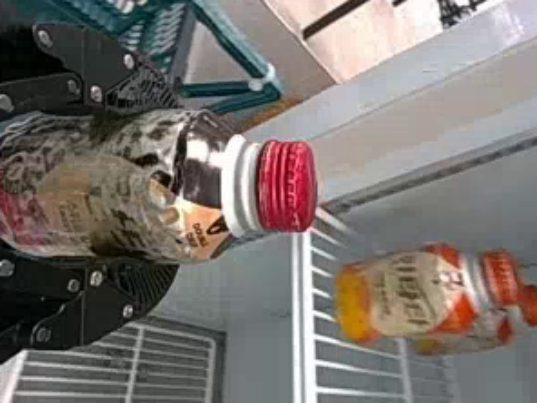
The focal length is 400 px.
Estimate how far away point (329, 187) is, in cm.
33.0
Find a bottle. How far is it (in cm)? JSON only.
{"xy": [151, 186], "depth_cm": 13.3}
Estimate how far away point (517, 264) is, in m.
0.49
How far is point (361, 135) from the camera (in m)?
0.28
